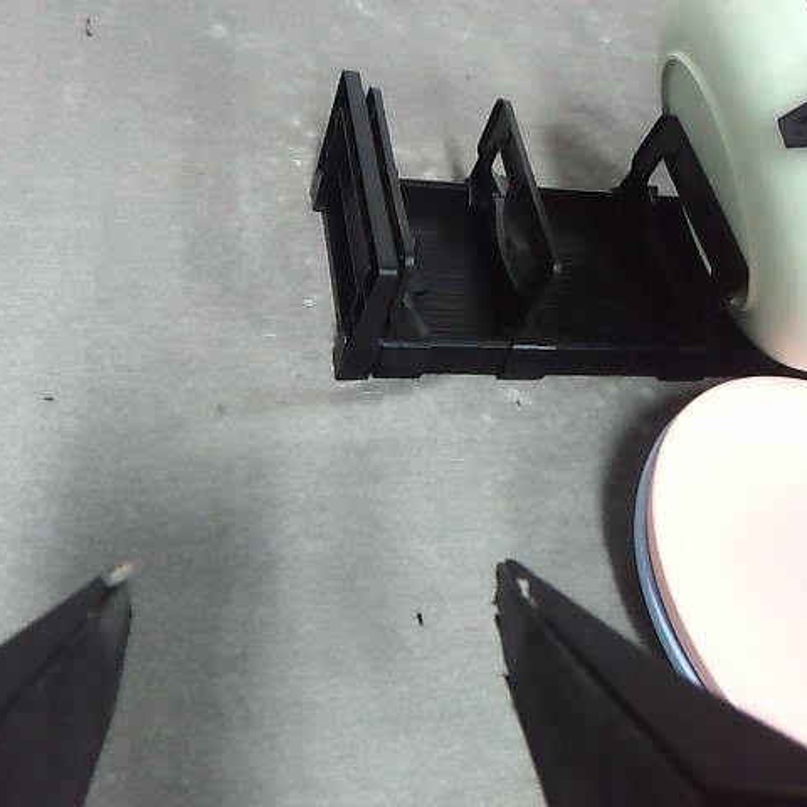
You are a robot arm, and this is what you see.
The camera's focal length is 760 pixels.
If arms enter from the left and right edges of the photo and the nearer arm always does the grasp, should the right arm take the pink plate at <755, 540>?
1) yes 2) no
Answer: 1
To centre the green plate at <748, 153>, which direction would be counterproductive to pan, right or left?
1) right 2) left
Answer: 2
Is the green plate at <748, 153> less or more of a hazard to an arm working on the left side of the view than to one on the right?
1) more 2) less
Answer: 2
